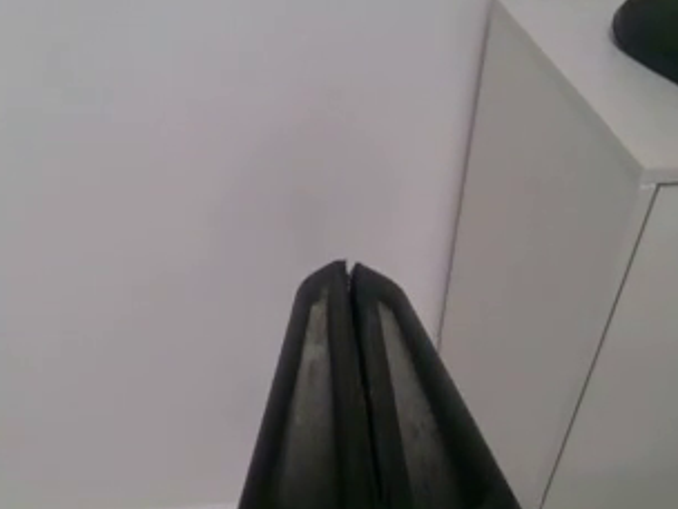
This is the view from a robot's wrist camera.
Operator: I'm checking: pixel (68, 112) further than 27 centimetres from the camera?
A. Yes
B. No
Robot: A
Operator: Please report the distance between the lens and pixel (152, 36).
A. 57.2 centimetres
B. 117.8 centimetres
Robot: A
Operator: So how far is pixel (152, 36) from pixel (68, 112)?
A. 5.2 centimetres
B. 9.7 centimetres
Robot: B
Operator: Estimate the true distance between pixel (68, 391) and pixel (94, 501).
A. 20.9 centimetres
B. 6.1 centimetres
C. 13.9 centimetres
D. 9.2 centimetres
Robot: A
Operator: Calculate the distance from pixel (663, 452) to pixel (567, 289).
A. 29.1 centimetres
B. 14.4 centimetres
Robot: B
